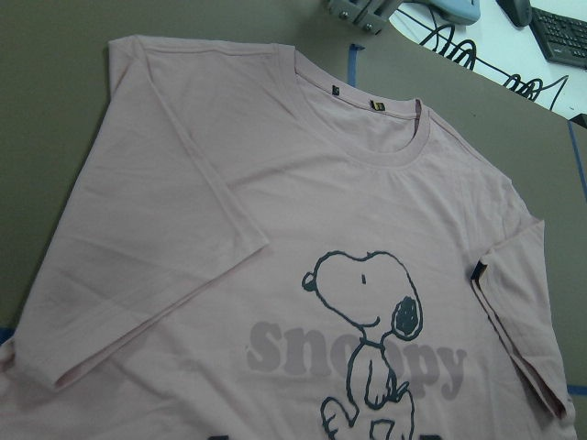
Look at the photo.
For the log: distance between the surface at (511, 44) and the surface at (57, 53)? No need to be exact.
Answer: 87 cm.
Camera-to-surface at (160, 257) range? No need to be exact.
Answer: 29 cm.
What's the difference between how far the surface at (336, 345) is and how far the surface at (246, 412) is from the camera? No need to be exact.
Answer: 5 cm.
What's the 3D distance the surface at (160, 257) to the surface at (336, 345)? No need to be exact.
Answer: 15 cm.
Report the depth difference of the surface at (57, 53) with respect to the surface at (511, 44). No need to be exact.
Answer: -56 cm.
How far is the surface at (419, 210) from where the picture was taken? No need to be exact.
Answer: 43 cm.
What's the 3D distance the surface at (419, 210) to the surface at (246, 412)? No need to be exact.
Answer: 26 cm.
